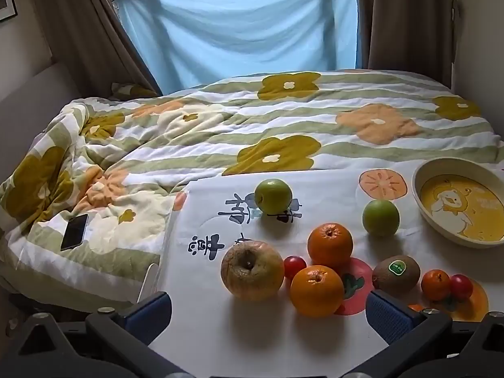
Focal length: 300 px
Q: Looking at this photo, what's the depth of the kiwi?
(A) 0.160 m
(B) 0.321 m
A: (B)
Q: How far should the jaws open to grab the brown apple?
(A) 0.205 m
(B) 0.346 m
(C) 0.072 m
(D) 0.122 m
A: (C)
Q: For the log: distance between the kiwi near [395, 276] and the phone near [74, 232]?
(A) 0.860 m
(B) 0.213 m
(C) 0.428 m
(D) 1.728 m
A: (A)
